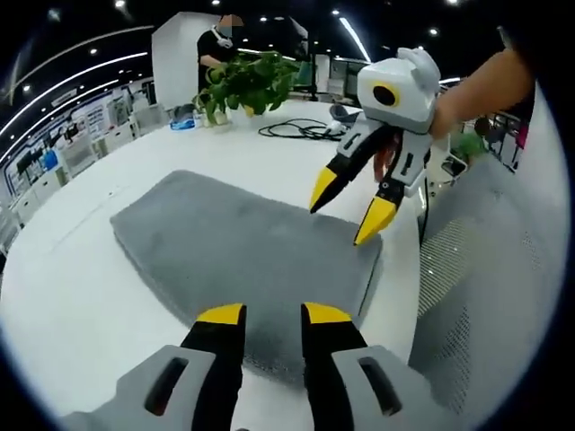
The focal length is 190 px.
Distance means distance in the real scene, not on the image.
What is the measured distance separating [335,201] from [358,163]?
10.5cm

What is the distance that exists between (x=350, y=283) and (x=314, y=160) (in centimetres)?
31.1

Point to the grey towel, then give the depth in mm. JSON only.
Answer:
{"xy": [238, 256], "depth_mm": 200}

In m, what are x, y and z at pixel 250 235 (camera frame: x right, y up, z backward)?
(-0.039, -0.020, -0.224)

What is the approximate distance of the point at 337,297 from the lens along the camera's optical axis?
0.531 ft

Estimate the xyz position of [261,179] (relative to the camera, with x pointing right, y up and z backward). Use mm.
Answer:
(-39, 73, -342)

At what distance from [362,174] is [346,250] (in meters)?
0.231

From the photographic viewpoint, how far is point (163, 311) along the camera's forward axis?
0.490 feet

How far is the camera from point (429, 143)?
0.434ft

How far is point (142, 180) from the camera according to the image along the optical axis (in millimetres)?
367

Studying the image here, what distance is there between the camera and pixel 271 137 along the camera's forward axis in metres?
0.542

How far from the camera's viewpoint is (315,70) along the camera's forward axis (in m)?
1.430

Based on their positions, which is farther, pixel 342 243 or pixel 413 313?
pixel 342 243

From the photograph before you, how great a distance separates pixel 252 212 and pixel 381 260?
0.179 metres

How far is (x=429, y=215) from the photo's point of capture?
9.55 inches

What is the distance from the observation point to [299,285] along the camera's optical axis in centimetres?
17.4

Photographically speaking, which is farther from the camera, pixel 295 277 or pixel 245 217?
pixel 245 217

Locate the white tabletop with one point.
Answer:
(63, 296)
